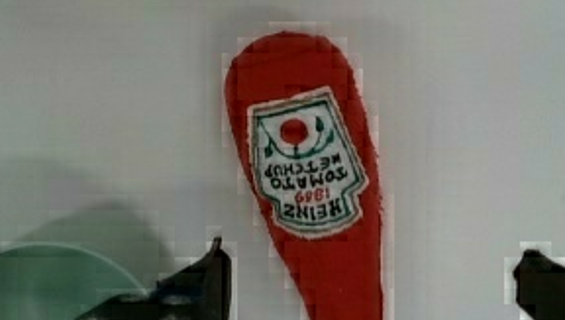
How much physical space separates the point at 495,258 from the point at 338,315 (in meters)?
0.095

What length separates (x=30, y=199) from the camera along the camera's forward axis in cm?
33.1

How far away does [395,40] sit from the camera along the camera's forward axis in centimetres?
33.6

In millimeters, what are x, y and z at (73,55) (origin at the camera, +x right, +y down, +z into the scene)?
(-116, -58, 331)

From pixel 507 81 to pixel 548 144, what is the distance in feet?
0.134

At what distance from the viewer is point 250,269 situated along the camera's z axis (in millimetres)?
333

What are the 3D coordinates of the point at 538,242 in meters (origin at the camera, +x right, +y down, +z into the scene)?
(0.138, 0.044, 0.336)

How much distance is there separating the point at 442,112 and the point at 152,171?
0.163 m

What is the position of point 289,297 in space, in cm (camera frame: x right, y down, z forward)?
(0.4, 7.5, 33.3)

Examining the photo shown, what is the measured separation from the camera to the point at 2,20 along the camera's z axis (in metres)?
0.328

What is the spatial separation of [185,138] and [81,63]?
0.233 ft

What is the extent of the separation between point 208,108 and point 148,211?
66 millimetres

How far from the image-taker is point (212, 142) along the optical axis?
13.19 inches

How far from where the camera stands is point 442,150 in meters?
0.336

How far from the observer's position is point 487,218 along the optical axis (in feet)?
1.099

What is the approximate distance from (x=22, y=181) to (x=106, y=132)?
54 millimetres

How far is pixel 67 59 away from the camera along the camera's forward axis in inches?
13.04

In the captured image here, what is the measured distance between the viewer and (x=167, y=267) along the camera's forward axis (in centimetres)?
33.0
